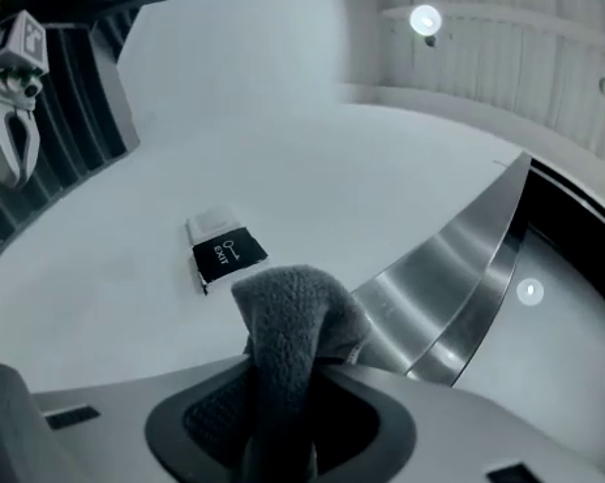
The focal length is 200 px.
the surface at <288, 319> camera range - 3.2 inches
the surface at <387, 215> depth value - 11.9 inches
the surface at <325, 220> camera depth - 11.6 inches
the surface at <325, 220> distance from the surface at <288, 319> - 8.9 inches
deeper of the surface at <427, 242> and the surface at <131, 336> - the surface at <427, 242>
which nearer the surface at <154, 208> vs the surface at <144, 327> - the surface at <144, 327>
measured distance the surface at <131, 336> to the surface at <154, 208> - 12.3 inches
